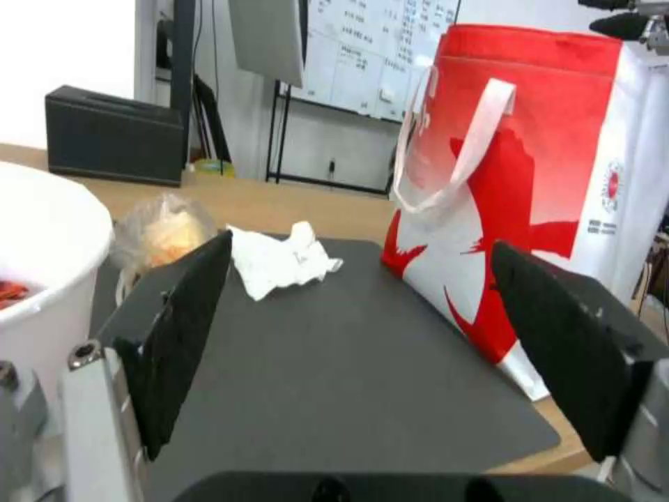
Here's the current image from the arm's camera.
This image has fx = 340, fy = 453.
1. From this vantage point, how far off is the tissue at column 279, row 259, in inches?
It's 18.3 inches away.
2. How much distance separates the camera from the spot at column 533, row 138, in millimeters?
It's 332 millimeters away.
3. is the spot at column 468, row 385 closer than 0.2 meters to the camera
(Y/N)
N
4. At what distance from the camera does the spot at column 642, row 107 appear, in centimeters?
It's roughly 34.9 centimeters from the lens.
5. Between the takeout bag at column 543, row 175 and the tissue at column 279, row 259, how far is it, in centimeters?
My estimate is 31.7 centimeters.
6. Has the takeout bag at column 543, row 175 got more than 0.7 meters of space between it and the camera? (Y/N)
N
